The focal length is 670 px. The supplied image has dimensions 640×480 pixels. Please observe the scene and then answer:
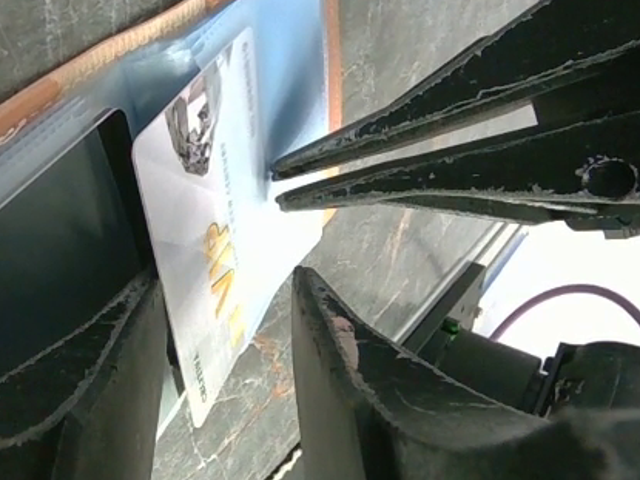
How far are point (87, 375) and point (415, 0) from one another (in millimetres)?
215

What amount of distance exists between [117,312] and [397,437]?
0.063 m

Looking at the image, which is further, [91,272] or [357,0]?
[357,0]

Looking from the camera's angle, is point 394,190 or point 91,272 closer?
point 91,272

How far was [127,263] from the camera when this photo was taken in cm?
14.6

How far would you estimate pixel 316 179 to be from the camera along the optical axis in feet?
0.617

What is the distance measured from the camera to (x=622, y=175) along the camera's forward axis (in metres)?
0.135

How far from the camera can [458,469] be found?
45 mm

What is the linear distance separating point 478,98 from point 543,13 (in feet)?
0.068

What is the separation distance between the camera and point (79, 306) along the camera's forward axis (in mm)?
137

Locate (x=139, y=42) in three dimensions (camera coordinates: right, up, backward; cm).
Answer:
(-3.6, 4.0, -12.9)

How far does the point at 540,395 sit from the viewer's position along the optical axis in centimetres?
39.5

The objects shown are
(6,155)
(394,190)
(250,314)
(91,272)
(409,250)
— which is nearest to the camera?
(6,155)

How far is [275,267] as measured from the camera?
201 mm

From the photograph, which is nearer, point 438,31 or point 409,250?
point 438,31

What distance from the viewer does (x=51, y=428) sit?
2.52 inches

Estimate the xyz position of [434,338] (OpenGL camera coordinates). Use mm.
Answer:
(66, -58, -416)

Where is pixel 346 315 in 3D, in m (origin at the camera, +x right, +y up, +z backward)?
(0.004, -0.013, -0.115)

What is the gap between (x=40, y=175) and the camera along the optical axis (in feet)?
0.382

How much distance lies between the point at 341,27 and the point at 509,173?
9.0cm

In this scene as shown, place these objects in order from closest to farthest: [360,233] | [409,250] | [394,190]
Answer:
[394,190] < [360,233] < [409,250]

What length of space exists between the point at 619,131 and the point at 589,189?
0.012m

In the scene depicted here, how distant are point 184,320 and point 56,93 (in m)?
0.067
